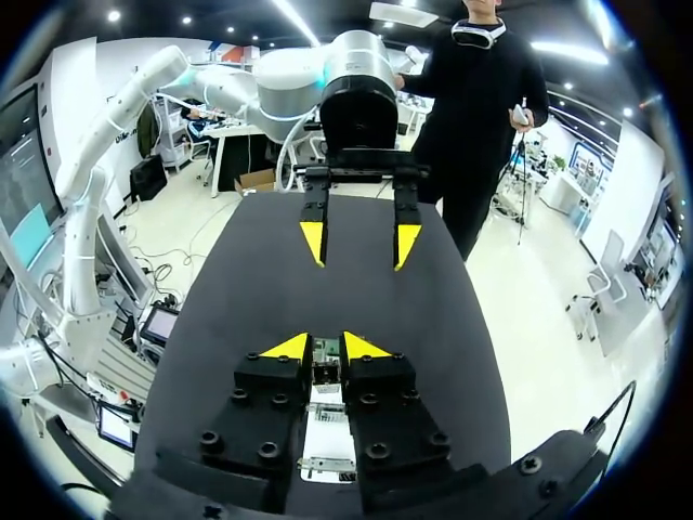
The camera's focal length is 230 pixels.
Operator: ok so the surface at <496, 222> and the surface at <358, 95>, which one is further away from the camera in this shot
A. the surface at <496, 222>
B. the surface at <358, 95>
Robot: A. the surface at <496, 222>
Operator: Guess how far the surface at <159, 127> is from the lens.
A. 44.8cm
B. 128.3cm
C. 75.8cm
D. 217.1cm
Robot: D. 217.1cm
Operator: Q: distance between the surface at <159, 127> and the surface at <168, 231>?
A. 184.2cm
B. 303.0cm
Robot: A. 184.2cm
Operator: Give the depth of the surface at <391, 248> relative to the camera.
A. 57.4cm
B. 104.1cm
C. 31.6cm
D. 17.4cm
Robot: A. 57.4cm
